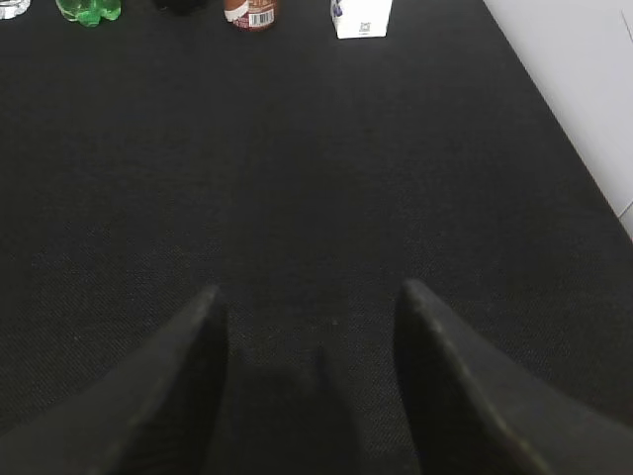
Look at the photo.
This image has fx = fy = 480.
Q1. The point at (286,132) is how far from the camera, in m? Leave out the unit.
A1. 0.397

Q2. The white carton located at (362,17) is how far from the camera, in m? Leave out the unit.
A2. 0.474

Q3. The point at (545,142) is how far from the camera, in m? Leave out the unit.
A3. 0.405

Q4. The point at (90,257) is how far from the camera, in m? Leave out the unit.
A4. 0.316

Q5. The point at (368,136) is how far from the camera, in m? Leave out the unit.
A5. 0.398

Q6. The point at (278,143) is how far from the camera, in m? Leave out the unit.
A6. 0.387

